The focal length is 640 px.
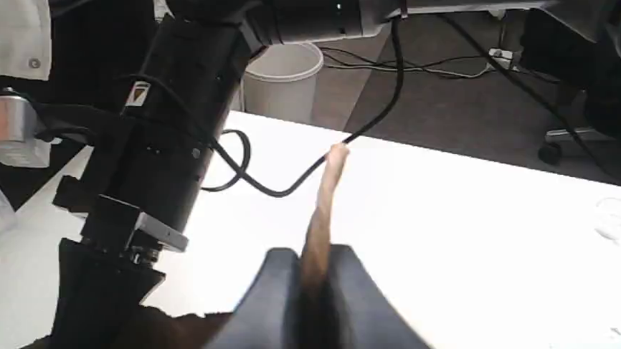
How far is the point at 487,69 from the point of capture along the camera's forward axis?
108.50 inches

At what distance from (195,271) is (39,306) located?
0.150 m

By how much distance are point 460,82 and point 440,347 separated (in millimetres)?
2195

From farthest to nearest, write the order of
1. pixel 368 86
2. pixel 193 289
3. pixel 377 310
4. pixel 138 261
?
pixel 368 86 → pixel 193 289 → pixel 138 261 → pixel 377 310

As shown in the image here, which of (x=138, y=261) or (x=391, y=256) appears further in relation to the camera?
(x=391, y=256)

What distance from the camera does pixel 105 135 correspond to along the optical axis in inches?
13.39

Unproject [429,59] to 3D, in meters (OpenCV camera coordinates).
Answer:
(0.524, -0.507, 2.840)

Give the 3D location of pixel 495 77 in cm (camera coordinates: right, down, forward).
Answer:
(77.2, -40.9, 270.5)

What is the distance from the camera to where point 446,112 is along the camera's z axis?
2.484 m

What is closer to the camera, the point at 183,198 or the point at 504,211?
the point at 183,198

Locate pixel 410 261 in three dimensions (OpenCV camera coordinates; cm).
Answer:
(10.4, 9.1, 68.4)

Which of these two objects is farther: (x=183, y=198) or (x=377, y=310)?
(x=183, y=198)

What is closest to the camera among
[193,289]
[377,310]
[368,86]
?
[377,310]

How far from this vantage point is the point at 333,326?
0.094 m

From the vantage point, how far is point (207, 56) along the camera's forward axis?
36.2cm

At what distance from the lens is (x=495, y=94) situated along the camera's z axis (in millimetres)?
2597

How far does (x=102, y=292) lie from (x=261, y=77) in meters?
1.728

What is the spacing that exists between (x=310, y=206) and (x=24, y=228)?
316 millimetres

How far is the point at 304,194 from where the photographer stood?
0.764m

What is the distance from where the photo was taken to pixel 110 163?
13.22 inches

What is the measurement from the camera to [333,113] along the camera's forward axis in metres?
2.406

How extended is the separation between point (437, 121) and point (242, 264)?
185.8 centimetres

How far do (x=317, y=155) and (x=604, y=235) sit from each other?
34.2cm
